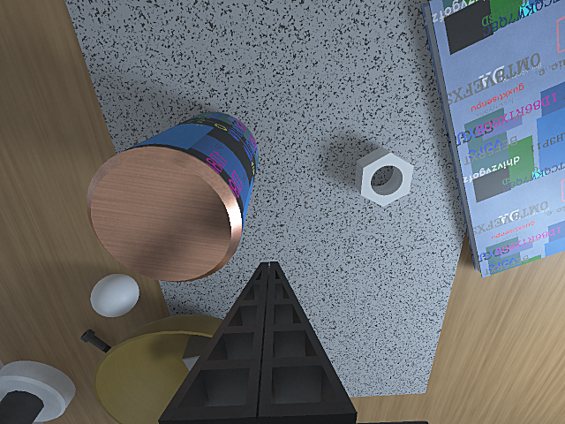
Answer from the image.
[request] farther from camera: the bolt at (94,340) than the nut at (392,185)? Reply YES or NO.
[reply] YES
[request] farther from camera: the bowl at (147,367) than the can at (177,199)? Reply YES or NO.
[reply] YES
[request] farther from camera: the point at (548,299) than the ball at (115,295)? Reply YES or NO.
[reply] YES
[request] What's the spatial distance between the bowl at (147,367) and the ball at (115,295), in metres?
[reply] approximately 0.123 m
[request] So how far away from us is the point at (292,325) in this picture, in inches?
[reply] approximately 4.1 in
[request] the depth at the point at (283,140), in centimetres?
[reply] approximately 22.4 cm
